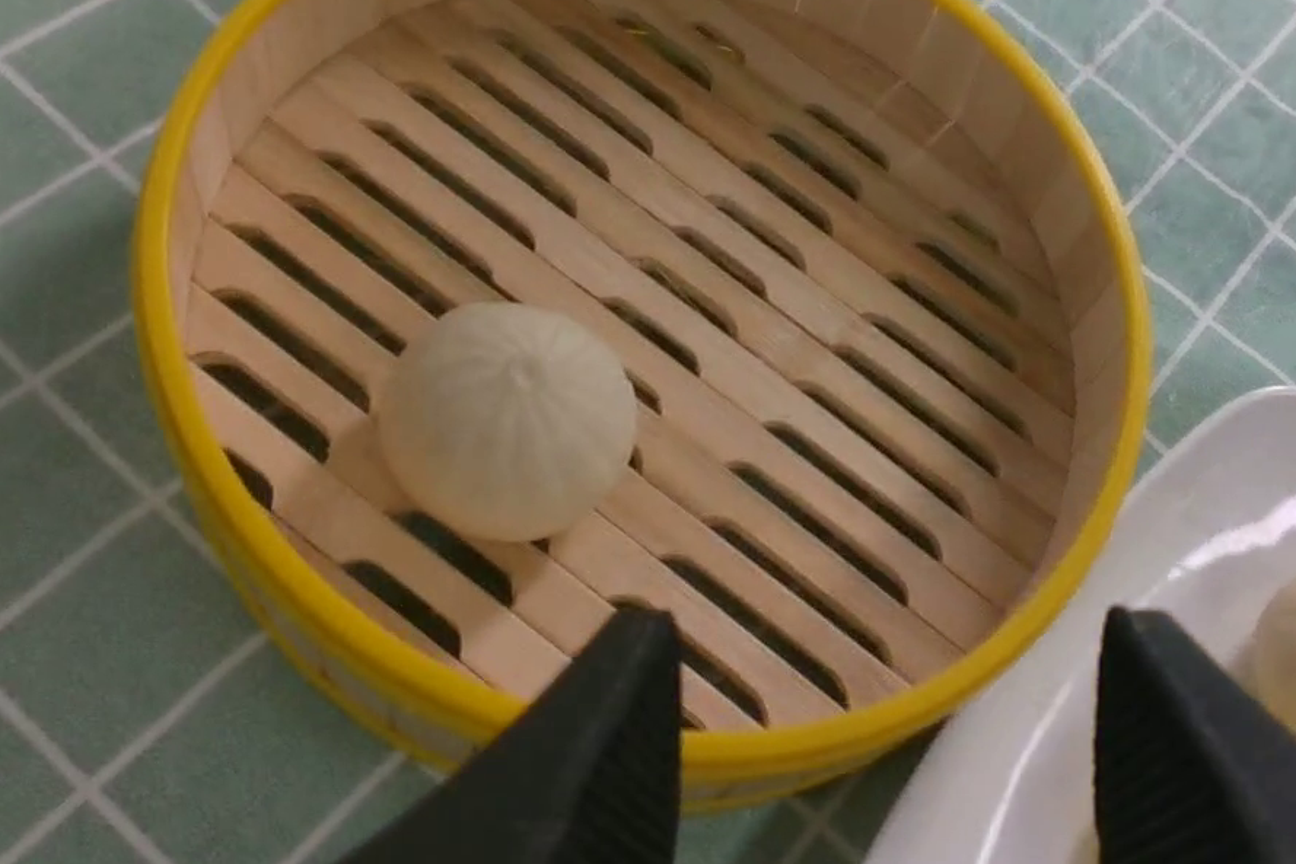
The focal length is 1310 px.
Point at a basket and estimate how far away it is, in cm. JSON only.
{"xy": [596, 92], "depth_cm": 35.0}
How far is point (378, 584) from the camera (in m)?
0.282
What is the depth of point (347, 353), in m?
0.299
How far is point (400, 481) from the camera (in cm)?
26.9
